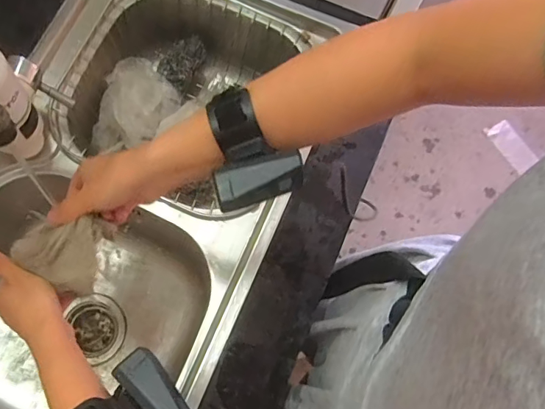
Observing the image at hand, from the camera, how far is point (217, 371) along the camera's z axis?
0.515 m

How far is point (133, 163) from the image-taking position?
1.247 feet

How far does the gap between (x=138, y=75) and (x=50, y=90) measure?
0.159 metres

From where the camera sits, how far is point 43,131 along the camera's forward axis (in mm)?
596

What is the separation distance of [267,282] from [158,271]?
21.5 centimetres

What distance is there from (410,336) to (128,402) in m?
0.204

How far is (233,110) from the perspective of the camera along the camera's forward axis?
1.189 ft

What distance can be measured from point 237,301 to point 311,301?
0.091 m

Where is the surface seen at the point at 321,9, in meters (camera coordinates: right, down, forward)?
(0.066, -0.281, 0.727)

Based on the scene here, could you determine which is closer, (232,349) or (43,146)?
(232,349)

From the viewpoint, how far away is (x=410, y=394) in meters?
0.265

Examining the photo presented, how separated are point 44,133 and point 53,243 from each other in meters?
0.252

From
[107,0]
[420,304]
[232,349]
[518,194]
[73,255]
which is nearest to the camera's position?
[518,194]

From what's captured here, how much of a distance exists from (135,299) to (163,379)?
0.387 metres

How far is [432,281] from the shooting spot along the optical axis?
13.21 inches

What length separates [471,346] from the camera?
9.11 inches

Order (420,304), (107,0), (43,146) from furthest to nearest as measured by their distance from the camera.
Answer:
(107,0)
(43,146)
(420,304)

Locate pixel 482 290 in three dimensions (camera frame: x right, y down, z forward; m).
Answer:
(0.100, 0.043, 0.238)

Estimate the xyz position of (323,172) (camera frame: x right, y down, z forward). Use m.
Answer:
(0.063, -0.039, 0.628)

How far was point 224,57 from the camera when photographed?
31.59 inches

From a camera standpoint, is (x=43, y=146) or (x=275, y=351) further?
(x=43, y=146)

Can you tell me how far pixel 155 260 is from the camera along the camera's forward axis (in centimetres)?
69.9

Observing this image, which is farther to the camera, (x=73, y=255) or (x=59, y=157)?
(x=59, y=157)
